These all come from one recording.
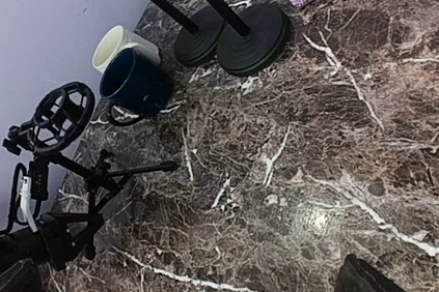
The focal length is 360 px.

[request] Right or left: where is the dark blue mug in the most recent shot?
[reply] Left
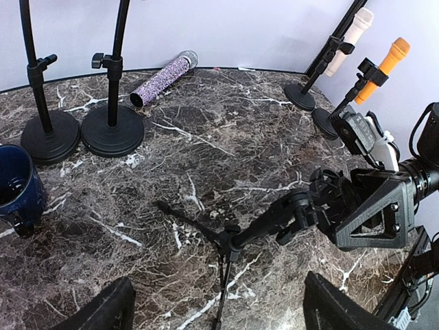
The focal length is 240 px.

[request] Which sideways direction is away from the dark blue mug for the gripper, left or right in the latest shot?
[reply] Right
